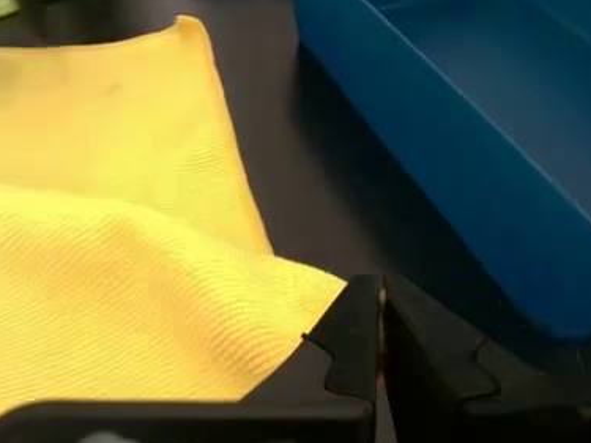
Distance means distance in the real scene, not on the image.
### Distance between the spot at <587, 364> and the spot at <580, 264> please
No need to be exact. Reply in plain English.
Just about 2 inches.

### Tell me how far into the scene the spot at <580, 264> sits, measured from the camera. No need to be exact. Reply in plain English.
Roughly 6 inches from the viewpoint.

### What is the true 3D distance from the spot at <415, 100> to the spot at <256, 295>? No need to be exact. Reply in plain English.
I get 4 inches.

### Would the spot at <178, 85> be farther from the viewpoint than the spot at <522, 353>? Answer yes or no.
Yes.

